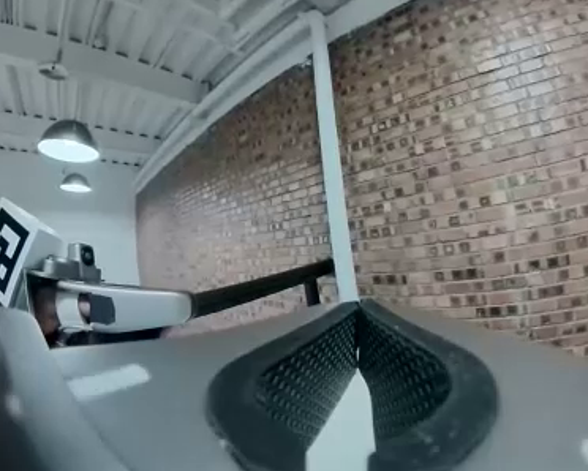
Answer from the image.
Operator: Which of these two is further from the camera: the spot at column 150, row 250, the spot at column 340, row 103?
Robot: the spot at column 150, row 250
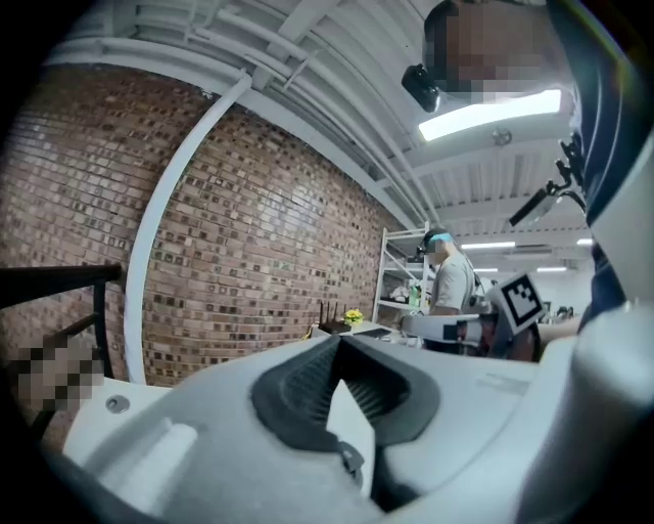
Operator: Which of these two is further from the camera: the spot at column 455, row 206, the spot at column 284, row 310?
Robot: the spot at column 455, row 206
